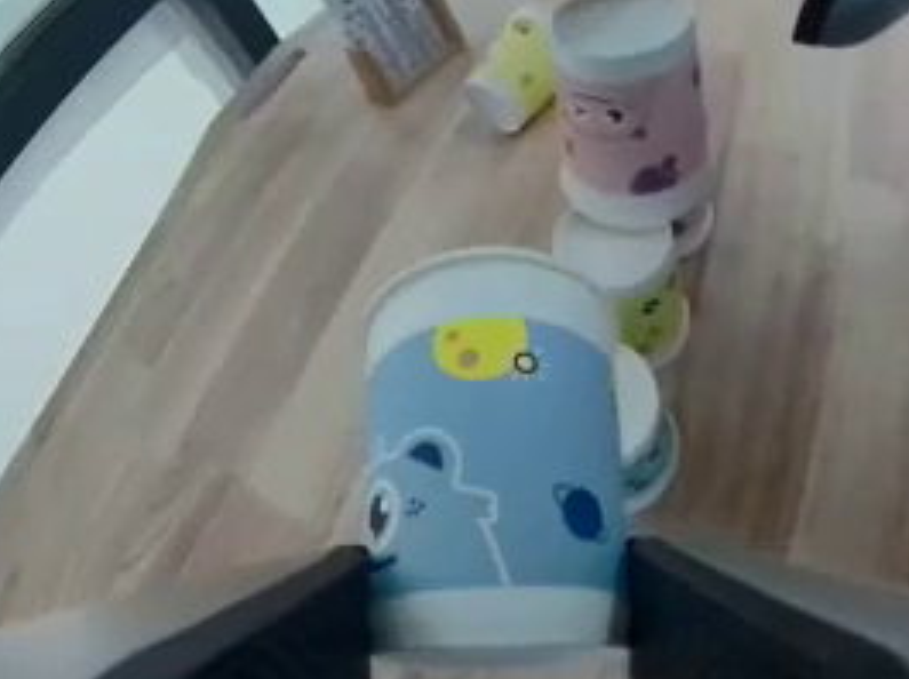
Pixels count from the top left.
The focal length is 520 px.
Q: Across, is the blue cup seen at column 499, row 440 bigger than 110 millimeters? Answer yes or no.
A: No.
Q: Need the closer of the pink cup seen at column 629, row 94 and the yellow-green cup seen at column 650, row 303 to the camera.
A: pink cup
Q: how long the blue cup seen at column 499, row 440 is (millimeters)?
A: 76
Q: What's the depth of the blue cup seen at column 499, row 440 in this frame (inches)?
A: 4
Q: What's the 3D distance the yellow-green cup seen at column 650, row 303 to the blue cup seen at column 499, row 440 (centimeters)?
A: 15
